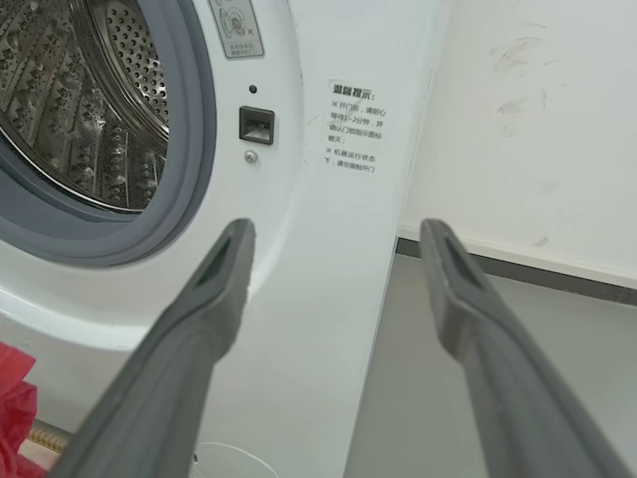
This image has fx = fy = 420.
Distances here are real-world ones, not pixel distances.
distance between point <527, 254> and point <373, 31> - 32 inches.
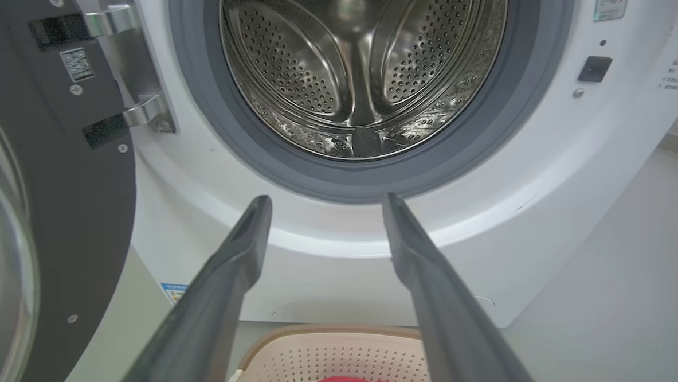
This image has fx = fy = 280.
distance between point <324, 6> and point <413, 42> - 8 inches.
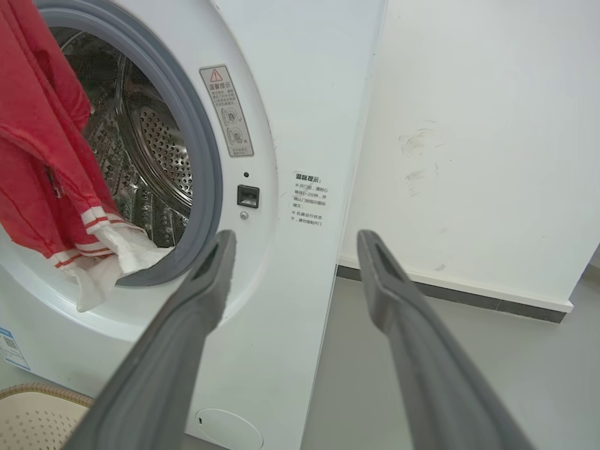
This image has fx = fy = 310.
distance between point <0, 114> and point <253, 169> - 8 inches.
